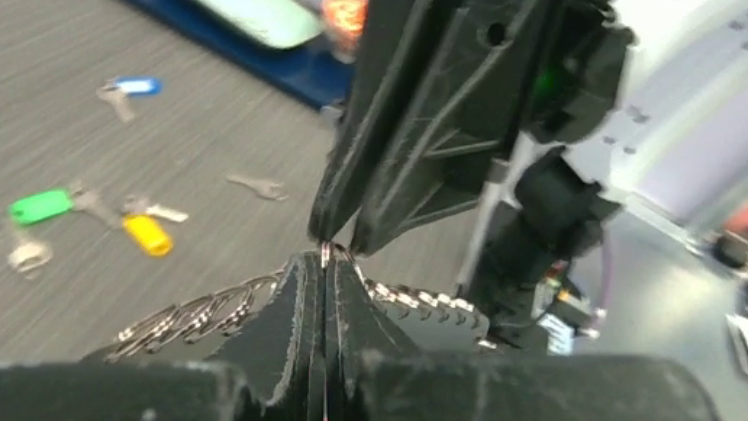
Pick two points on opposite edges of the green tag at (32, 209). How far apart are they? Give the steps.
Actual size: about 4.6 cm
Endpoints: (10, 217), (69, 197)
Size in pixels = sqrt((69 - 10)^2 + (217 - 197)^2) = 62 px
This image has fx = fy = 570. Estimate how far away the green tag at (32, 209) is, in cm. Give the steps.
Depth = focal length * actual size / size in pixels = 570 * 4.6 / 62 = 42.3 cm
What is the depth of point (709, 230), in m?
0.794
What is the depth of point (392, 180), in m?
0.161
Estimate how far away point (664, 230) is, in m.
0.792
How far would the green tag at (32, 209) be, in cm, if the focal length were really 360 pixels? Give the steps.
Depth = focal length * actual size / size in pixels = 360 * 4.6 / 62 = 26.7 cm
